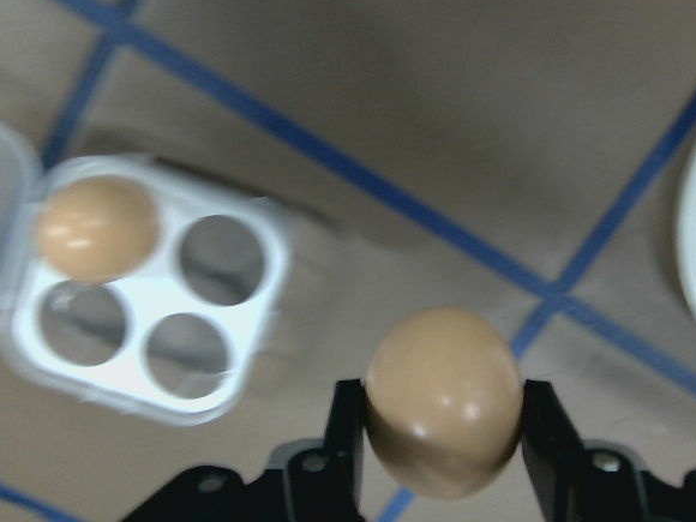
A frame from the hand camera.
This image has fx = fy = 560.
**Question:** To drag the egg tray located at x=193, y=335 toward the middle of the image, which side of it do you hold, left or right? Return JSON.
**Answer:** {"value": "right"}

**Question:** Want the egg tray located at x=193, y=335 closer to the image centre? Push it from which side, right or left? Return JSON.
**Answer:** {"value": "left"}

